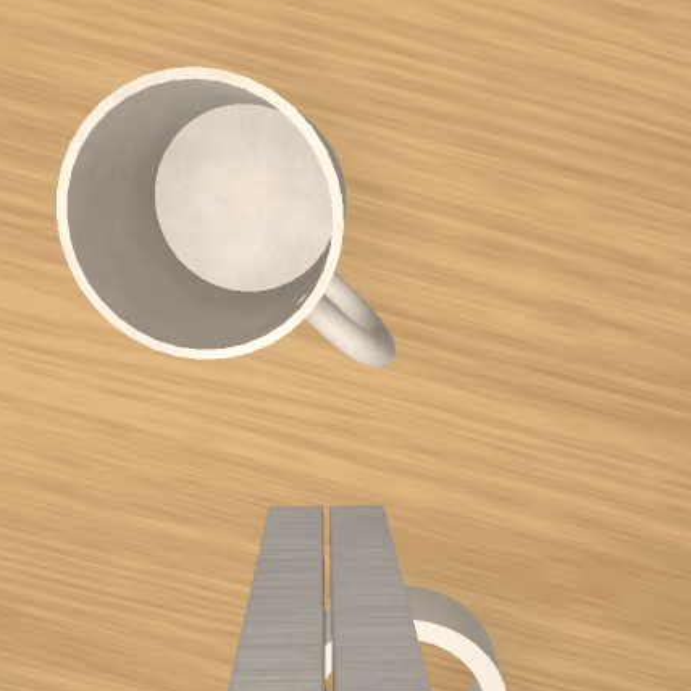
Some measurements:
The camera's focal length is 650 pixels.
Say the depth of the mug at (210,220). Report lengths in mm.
Approximately 264 millimetres
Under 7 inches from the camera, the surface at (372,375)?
No
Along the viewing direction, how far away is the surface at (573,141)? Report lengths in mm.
Approximately 259 millimetres
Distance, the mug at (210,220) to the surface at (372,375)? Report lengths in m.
Approximately 0.096 metres
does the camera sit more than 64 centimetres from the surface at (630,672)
No
